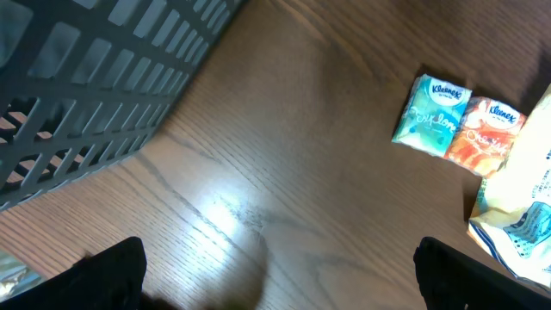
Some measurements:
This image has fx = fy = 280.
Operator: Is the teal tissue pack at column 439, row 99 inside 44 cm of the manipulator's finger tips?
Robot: yes
